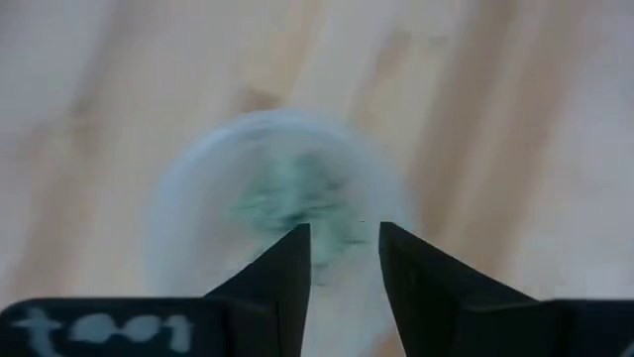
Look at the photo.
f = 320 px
Question: Give me the range from the camera to the spot at (480, 89).
Answer: approx. 21.2 cm

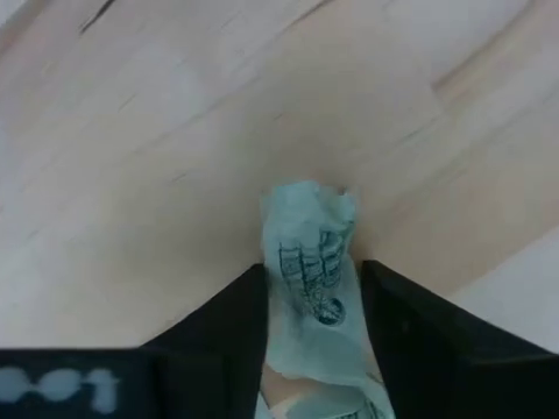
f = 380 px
Question: Give me the range from the camera to the spot at (108, 64).
Answer: approx. 9.2 cm

